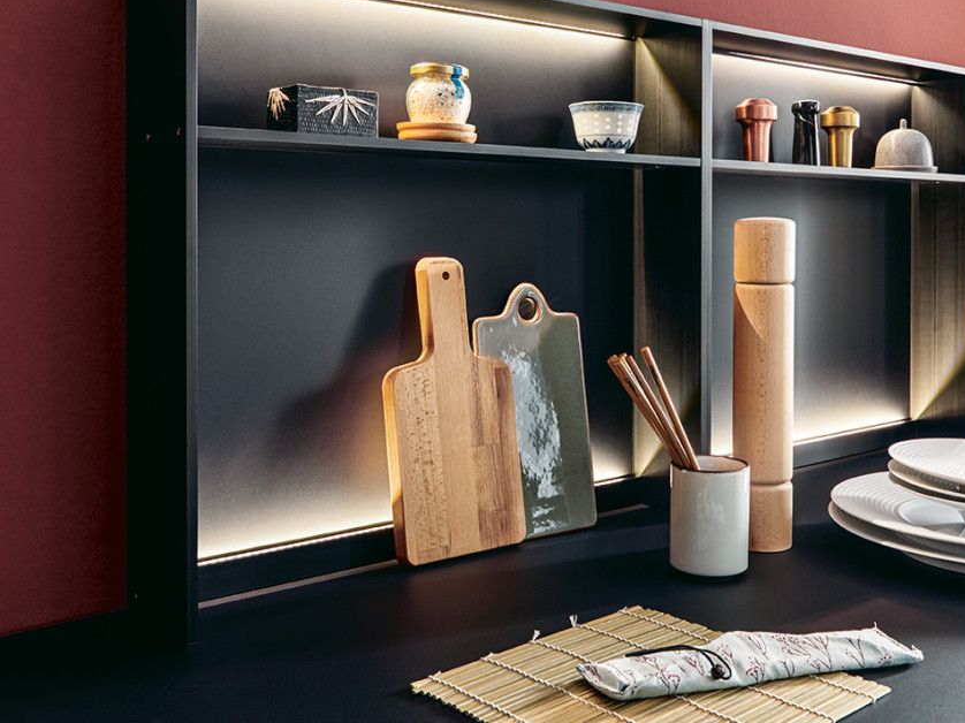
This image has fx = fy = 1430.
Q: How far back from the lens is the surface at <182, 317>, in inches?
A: 44.0
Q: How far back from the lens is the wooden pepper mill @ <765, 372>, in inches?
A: 53.0
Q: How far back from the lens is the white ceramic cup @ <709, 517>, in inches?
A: 49.5
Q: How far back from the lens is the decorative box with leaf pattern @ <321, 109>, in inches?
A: 47.2
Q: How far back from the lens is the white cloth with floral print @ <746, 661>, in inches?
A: 42.0
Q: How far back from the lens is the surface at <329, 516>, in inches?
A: 51.6
